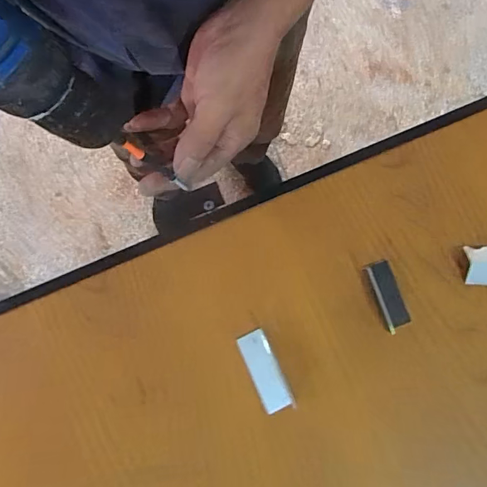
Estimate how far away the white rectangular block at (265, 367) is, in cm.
29.8
